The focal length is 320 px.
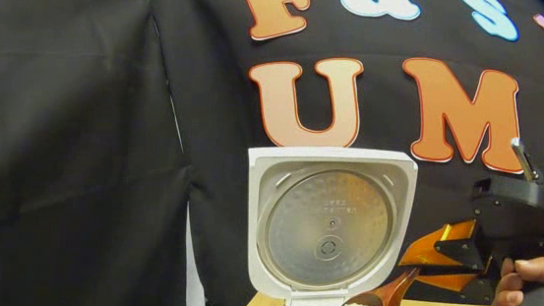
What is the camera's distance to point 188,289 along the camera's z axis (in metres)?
1.11

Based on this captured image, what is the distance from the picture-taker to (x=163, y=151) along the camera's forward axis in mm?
985

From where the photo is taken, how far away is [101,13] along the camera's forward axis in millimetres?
800

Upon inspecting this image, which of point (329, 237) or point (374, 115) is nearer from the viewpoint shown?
point (329, 237)

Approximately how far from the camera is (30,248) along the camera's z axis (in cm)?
46.4

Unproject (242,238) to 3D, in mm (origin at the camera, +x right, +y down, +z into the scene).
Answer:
(-96, 331, 1040)

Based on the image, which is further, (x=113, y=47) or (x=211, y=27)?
(x=211, y=27)

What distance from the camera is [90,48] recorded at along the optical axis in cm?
71.8

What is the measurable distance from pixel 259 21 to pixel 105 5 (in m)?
0.49

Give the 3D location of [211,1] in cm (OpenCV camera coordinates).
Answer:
(-15.2, -64.0, 102.5)

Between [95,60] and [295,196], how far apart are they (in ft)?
2.19

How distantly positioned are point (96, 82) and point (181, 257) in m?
0.76

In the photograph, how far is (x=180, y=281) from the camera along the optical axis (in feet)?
3.45

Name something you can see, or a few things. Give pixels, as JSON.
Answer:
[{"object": "wooden spoon", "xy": [383, 304]}]

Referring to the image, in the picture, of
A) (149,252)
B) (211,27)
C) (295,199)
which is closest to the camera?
(295,199)

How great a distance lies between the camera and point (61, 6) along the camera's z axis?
0.64 metres

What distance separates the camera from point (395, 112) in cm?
81.7

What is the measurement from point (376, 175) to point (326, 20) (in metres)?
0.67
